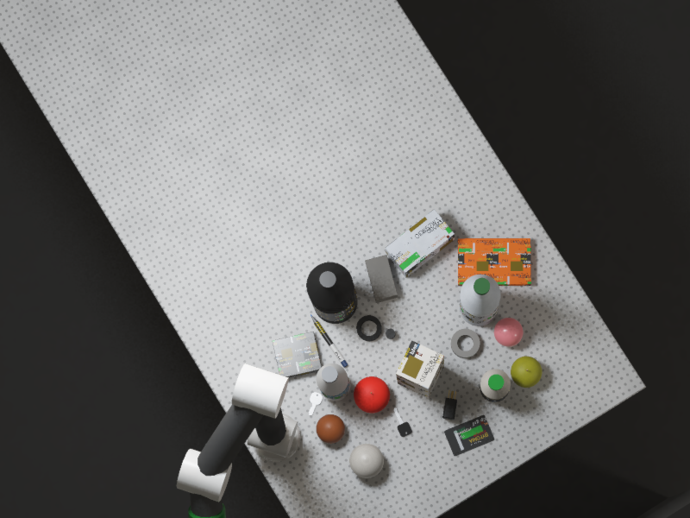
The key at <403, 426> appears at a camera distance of 4.24 m.
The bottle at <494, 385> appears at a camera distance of 4.12 m.
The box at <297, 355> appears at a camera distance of 4.24 m.
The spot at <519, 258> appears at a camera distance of 4.26 m.
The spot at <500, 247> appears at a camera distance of 4.27 m.
